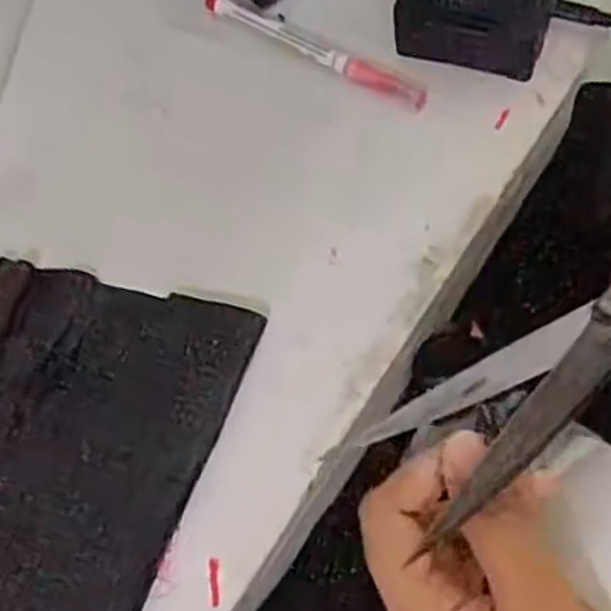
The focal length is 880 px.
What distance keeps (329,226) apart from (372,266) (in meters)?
0.03

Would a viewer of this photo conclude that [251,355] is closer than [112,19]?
Yes

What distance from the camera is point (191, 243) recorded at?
43.6cm

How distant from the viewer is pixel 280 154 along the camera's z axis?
1.481 feet

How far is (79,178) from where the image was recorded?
1.578 feet

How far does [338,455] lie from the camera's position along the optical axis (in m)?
0.38

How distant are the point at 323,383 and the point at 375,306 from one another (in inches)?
1.76

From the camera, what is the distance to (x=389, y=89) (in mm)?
458

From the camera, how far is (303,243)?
43.3 centimetres

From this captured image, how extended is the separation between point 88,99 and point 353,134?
6.29 inches

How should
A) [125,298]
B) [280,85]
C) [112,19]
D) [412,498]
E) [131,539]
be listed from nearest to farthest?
[412,498]
[131,539]
[125,298]
[280,85]
[112,19]

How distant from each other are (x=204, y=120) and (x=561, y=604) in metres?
0.31

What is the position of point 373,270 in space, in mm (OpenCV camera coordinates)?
(34, -17, 424)

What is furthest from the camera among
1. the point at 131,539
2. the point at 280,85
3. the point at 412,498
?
the point at 280,85

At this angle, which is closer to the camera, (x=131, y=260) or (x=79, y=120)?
(x=131, y=260)

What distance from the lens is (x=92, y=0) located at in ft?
1.74

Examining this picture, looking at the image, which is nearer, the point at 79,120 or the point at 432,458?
the point at 432,458

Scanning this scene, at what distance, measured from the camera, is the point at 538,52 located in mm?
446

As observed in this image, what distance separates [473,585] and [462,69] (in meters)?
0.29

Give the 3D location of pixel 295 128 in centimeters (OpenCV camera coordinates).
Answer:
(-0.4, -9.1, 45.6)

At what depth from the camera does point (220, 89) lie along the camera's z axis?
0.48 meters

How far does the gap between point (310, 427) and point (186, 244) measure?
0.367 ft

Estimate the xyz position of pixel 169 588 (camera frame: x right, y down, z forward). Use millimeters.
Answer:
(-54, 115, 369)
